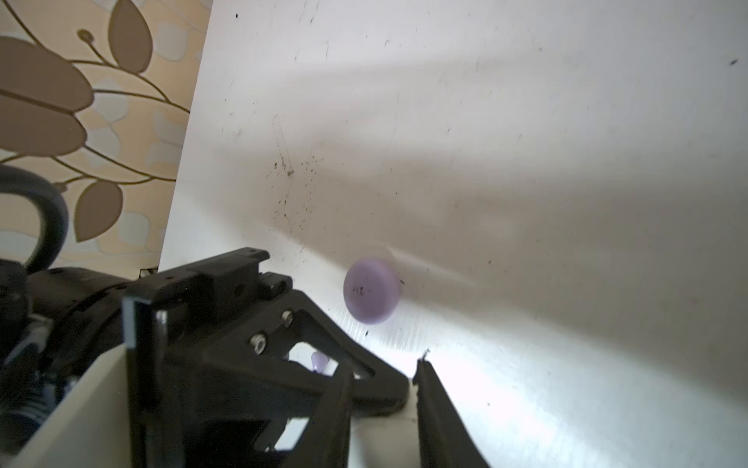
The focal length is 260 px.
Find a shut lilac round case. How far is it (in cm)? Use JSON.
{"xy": [371, 289], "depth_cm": 19.6}
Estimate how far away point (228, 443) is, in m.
0.109
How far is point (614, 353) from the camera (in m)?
0.134
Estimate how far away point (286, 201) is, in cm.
29.8
